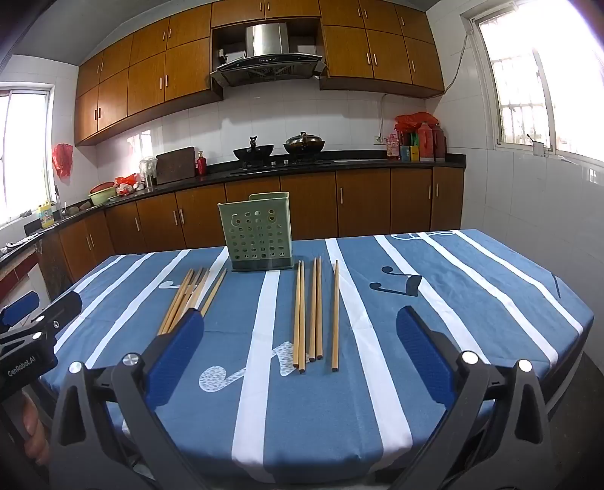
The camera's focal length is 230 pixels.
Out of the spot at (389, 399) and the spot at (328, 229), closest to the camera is the spot at (389, 399).
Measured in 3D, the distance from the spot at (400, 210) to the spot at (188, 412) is 1.74 meters.
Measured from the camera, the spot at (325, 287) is 0.38 meters away.
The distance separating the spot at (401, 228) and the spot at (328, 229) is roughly 0.58 meters.
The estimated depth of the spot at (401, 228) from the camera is 1.67 meters.
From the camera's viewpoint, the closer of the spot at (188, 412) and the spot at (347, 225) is the spot at (188, 412).
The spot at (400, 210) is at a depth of 1.62 meters.
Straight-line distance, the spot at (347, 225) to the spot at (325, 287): 1.30 meters.
